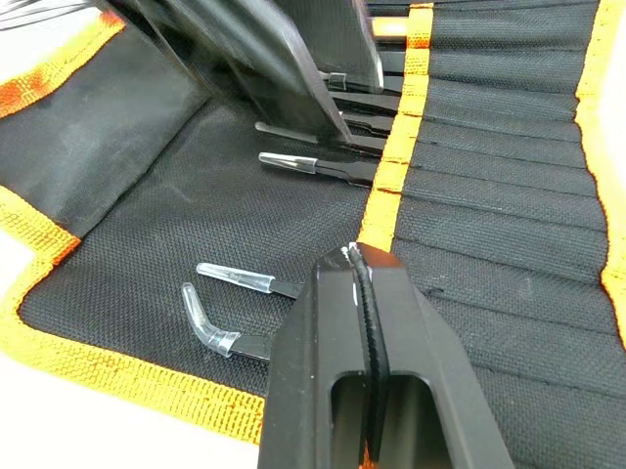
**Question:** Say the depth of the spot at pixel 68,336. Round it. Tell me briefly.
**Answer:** The depth is 10 cm.

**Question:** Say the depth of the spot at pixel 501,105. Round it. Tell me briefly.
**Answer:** The depth is 15 cm.

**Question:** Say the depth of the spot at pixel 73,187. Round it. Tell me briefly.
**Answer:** The depth is 14 cm.

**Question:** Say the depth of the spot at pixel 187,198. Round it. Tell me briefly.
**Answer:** The depth is 13 cm.

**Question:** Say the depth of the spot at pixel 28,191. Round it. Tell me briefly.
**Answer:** The depth is 14 cm.

